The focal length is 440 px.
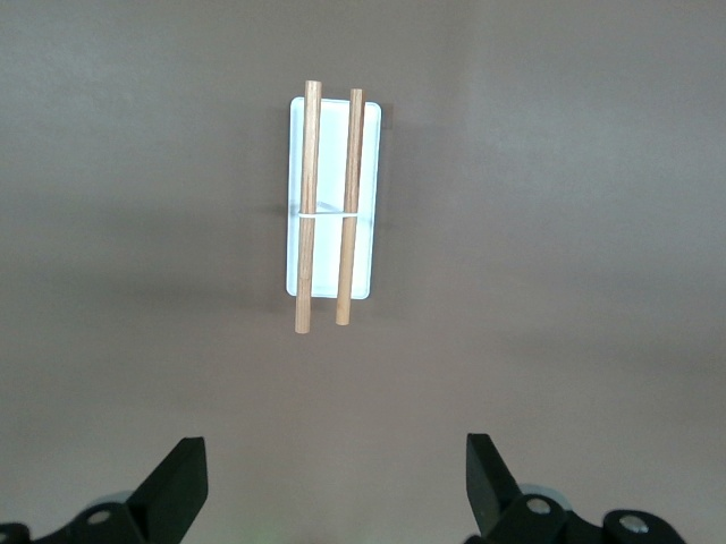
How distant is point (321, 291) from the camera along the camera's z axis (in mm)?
562

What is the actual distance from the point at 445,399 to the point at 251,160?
40.9cm

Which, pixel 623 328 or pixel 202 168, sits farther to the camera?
pixel 623 328

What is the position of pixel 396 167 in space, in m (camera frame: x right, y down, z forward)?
(0.037, -0.135, 0.539)

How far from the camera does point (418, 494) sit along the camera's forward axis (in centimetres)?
65.0

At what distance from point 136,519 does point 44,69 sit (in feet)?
1.890

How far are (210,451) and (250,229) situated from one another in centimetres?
32.3

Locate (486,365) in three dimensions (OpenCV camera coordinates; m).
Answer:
(0.165, 0.122, 0.606)

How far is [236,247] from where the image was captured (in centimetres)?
55.2

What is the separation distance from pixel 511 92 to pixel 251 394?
0.512 m

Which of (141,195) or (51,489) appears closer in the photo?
(141,195)

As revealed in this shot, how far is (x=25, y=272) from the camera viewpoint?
54.6 cm

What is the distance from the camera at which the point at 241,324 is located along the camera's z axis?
0.576 metres

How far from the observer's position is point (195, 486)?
0.141 metres

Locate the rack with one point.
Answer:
(330, 204)

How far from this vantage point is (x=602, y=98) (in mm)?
531

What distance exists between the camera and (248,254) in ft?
1.821

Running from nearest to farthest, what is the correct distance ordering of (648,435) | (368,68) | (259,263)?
(368,68)
(259,263)
(648,435)
